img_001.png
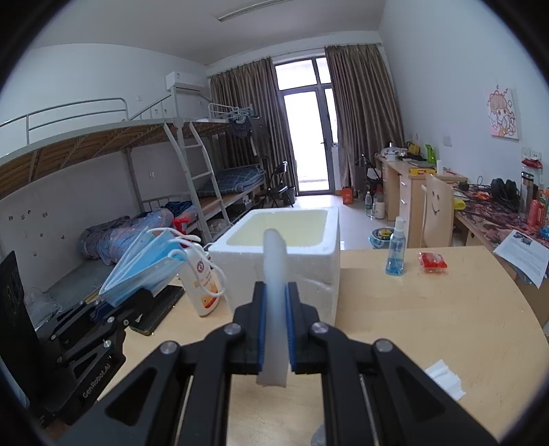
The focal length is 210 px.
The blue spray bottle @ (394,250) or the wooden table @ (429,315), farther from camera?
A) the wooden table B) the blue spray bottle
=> B
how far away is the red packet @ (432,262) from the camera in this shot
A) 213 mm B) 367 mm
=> B
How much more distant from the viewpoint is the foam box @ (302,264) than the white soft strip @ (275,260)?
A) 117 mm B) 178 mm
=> A
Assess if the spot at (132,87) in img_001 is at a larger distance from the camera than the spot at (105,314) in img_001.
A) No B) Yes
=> B
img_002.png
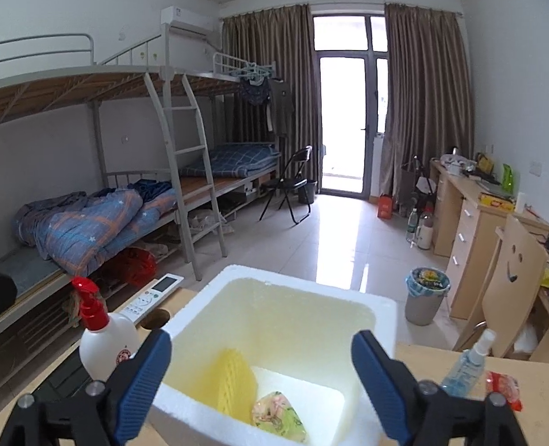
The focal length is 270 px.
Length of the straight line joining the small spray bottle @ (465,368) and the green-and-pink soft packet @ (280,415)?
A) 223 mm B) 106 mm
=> A
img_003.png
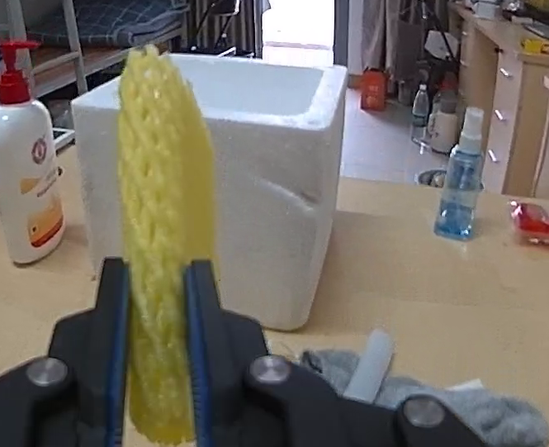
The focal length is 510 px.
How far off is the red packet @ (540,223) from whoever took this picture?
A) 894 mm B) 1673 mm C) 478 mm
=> C
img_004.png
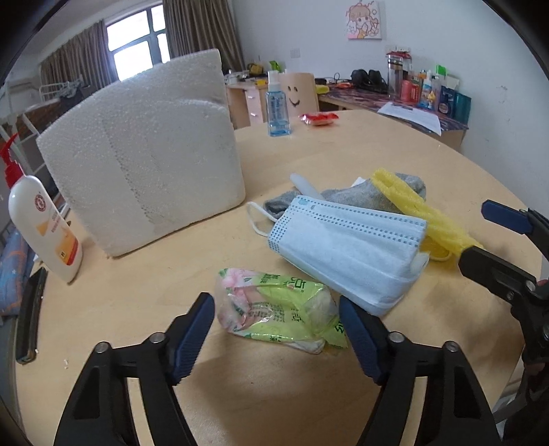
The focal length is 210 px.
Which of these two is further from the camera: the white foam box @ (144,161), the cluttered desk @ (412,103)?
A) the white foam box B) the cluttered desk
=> B
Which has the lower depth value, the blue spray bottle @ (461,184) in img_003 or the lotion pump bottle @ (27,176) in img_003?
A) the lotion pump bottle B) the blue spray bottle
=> A
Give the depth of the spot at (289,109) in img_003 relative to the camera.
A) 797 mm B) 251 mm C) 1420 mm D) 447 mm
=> D
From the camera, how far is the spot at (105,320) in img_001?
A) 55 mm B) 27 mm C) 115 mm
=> C
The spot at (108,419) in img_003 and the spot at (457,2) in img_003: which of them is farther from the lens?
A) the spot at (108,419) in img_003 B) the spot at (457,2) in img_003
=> B
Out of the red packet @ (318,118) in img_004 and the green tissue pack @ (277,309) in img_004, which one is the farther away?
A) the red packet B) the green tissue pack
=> A
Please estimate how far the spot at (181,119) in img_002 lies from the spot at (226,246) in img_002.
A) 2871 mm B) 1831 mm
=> B
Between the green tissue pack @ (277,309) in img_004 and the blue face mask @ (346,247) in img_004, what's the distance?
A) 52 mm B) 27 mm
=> A
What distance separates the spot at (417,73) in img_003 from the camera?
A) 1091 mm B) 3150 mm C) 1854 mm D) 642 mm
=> B
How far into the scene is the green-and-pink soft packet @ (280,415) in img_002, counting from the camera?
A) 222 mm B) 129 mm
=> A
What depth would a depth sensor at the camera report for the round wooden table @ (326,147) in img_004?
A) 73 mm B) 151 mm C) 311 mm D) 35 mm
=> C
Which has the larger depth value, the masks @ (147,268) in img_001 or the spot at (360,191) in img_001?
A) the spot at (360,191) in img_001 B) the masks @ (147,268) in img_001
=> A
